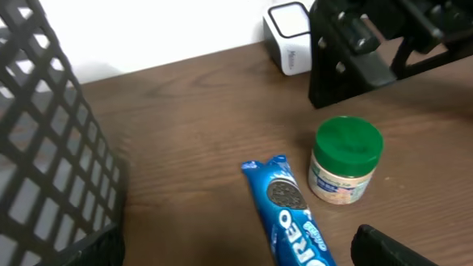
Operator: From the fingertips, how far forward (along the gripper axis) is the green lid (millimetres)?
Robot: approx. 158 millimeters
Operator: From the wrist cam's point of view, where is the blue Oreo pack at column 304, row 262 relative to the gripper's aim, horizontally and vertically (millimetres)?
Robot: 65 millimeters right, 133 millimeters down
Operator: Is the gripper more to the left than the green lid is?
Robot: yes
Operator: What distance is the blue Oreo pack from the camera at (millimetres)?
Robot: approx. 244 millimeters
